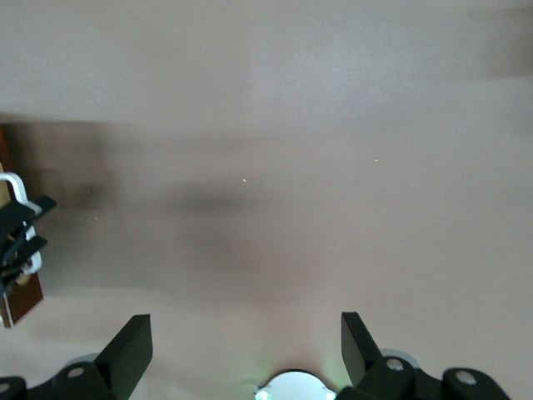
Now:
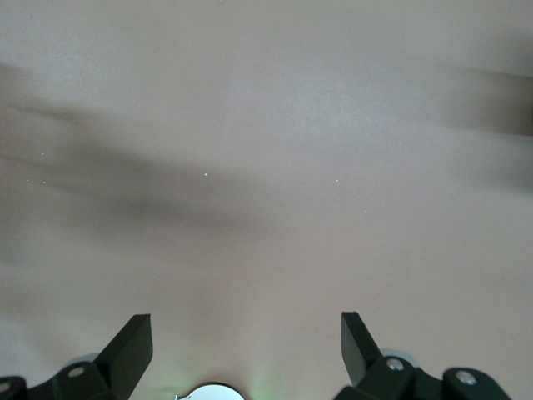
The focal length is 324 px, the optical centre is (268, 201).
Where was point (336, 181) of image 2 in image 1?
[376, 160]
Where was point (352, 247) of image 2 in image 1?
[403, 223]
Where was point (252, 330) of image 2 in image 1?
[317, 317]
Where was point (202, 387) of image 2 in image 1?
[280, 375]
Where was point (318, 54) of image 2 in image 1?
[335, 34]
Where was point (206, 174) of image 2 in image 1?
[244, 180]
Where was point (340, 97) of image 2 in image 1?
[366, 74]
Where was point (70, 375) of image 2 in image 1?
on the gripper
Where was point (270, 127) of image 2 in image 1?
[299, 120]
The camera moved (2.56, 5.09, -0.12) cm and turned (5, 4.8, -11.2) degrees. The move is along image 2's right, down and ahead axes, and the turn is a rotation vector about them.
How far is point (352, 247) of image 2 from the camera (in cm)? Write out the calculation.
Match in image 1: (403, 223)
Lens distortion: small
Without the rotation = (403, 223) rotated by (-5, -4.8, 11.2) degrees = (364, 273)
Parallax in y = 273 - 247 = 26 px
Pixels from centre = 273 - 201 = 72 px
Depth = (focal length * move down - pixels from centre * move ahead) / parallax = (324 * 5.09 - 72 * (-0.12)) / 26 = (1649.16 - (-8.64)) / 26 = 1657.8 / 26 = 63.8 cm
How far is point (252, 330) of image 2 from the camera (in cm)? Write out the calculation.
Match in image 1: (317, 317)
Lens distortion: small
Without the rotation = (317, 317) rotated by (-5, -4.8, 11.2) degrees = (264, 354)
Parallax in y = 354 - 330 = 24 px
Pixels from centre = 354 - 201 = 153 px
Depth = (focal length * move down - pixels from centre * move ahead) / parallax = (324 * 5.09 - 153 * (-0.12)) / 24 = (1649.16 - (-18.36)) / 24 = 1667.52 / 24 = 69.5 cm
